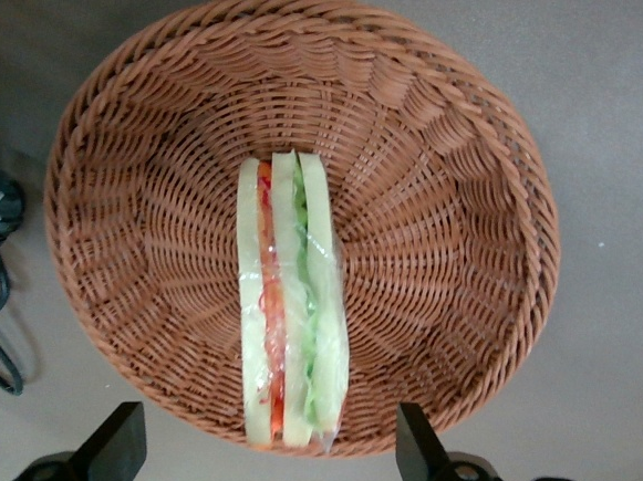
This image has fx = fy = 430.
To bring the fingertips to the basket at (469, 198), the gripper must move 0.10 metres to the right, 0.08 metres up and 0.09 metres forward.
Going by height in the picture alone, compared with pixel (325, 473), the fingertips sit higher.
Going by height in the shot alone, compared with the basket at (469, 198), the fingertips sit lower.
